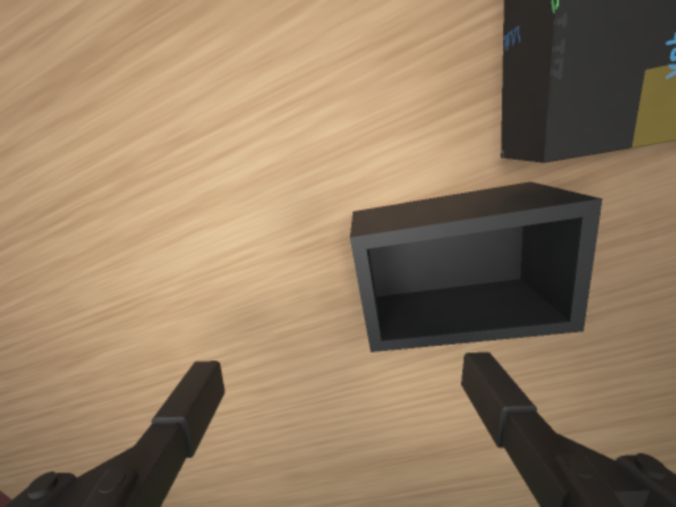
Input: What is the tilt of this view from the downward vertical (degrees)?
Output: 22
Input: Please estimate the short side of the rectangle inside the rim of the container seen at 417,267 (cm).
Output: 6.2
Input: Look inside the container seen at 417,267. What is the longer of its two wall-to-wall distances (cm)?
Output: 10.7
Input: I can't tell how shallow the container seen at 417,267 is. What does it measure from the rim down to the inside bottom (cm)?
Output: 5.4
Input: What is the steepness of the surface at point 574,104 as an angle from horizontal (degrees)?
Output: 0
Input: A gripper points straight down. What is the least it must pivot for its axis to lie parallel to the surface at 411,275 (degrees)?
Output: 90
